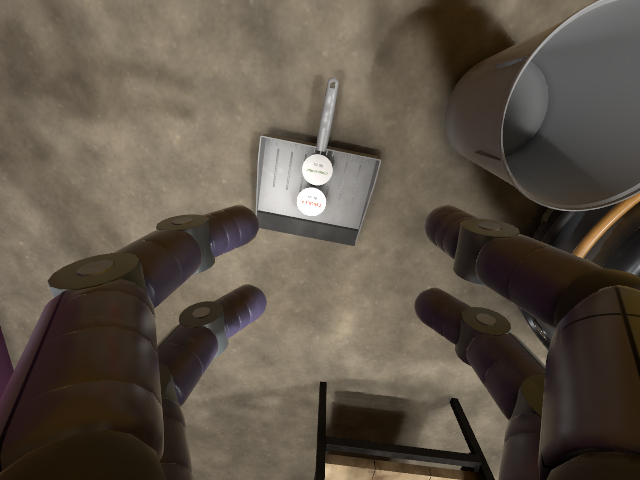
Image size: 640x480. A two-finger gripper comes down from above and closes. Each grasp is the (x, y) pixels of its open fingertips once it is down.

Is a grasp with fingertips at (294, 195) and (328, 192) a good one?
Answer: Yes

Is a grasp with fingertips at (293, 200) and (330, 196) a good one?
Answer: Yes

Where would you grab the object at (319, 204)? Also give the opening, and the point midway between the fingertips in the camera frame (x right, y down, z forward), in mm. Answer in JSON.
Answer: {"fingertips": [[294, 193], [330, 202]], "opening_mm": 83, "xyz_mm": [-17, -94, 681]}

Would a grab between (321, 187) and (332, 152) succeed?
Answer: No

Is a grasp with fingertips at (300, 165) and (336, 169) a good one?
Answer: Yes

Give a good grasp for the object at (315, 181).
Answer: [[299, 162], [336, 172]]

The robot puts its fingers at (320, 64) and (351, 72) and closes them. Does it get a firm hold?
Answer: No

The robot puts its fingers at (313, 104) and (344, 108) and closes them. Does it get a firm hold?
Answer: Yes

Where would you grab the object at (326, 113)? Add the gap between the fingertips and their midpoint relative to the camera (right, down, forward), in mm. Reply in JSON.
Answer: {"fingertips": [[316, 113], [338, 118]], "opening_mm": 44, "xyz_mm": [15, -243, 593]}

